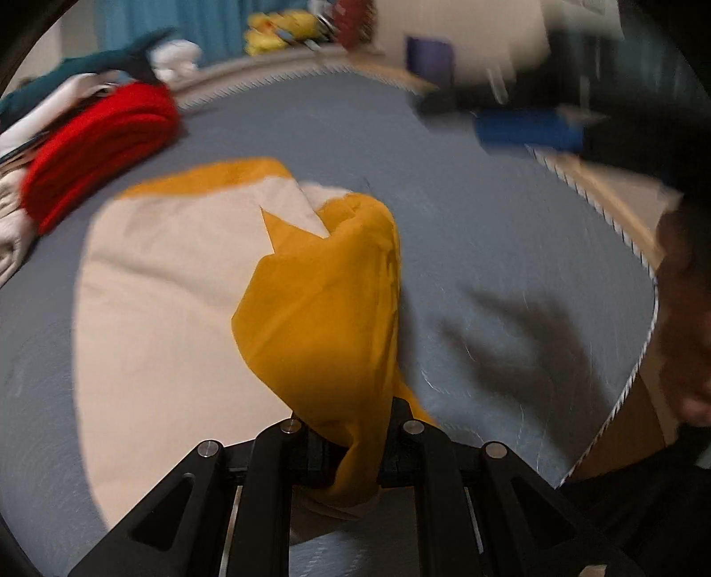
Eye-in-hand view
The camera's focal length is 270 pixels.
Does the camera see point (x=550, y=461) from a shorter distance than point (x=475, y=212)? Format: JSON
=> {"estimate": true}
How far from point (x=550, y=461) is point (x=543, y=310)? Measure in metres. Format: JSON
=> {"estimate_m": 0.178}
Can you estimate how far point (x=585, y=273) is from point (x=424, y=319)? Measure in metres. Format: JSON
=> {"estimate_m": 0.301}
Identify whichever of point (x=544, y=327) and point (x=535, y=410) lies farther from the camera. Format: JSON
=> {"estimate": "point (x=544, y=327)"}
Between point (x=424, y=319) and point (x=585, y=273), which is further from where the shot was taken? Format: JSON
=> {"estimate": "point (x=585, y=273)"}
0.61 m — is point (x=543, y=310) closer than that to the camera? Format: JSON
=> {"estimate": true}
